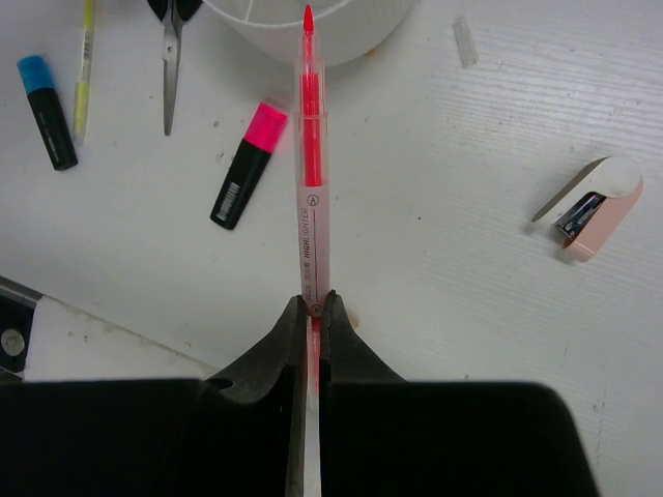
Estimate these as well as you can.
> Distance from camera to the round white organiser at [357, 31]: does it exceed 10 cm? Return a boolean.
true
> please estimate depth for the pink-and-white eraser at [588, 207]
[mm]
Its depth is about 257 mm.
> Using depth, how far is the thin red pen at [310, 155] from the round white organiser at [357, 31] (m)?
Close to 0.172 m.
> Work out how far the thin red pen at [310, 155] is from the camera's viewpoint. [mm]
It's roughly 114 mm from the lens.
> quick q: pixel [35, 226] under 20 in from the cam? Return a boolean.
true
